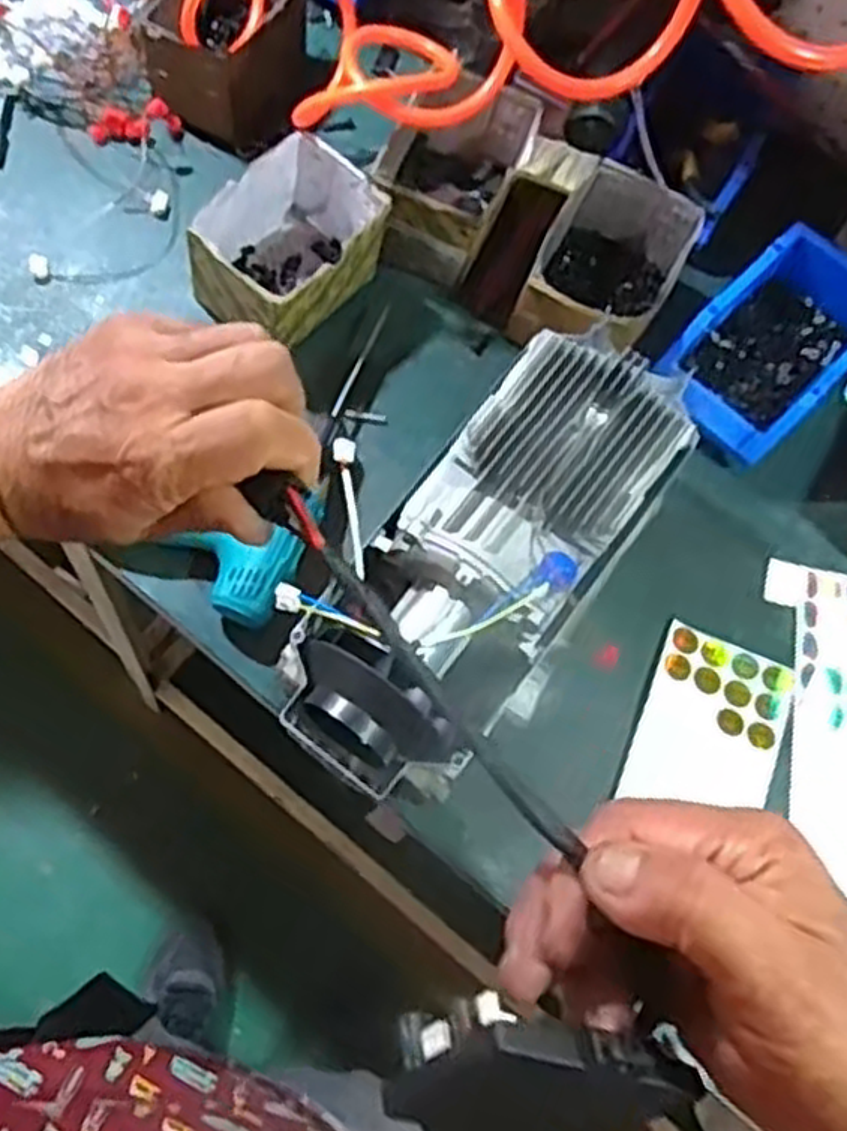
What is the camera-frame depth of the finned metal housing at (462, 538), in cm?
67.9
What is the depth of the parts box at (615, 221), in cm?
86.3
